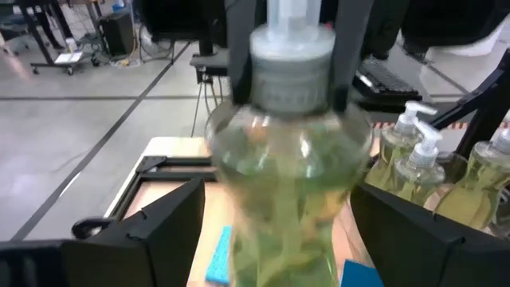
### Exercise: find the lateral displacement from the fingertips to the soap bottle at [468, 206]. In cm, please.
right 31

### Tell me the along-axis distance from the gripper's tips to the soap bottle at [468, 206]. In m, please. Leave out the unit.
0.24

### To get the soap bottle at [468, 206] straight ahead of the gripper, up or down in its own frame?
down

